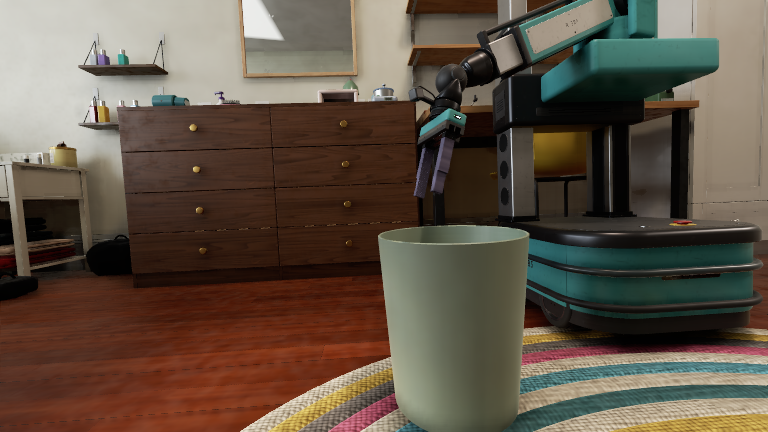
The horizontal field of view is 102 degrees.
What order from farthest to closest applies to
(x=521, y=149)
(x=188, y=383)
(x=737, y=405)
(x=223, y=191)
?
(x=223, y=191) → (x=521, y=149) → (x=188, y=383) → (x=737, y=405)

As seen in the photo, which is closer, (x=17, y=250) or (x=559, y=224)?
(x=559, y=224)

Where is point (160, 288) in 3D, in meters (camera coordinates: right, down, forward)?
(-1.018, 0.330, 1.426)

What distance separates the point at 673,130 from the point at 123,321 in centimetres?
242.5

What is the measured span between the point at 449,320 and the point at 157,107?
1.588 metres

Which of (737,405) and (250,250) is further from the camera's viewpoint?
(250,250)

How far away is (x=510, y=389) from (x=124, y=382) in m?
0.783

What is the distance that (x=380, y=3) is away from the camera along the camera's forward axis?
6.449ft

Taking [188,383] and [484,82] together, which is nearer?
[188,383]

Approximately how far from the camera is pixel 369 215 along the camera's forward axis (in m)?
1.476

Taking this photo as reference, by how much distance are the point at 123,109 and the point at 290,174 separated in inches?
30.72

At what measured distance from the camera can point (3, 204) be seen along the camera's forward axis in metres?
1.819

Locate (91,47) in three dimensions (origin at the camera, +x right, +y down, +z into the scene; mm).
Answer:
(-1719, -990, 1841)

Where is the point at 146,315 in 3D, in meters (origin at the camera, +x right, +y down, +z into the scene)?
(-0.820, 0.343, 1.081)

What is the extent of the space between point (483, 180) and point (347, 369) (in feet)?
5.481

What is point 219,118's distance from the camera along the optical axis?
4.620ft

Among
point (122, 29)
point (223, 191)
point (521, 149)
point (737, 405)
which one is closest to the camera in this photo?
point (737, 405)

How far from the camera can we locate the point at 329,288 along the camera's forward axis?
131.6 cm

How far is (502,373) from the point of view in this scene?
0.472 metres

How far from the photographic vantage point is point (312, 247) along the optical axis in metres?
1.468

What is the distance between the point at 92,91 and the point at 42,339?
65.59 inches

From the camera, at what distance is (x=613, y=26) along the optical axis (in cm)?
83.4

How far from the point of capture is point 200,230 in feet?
4.701
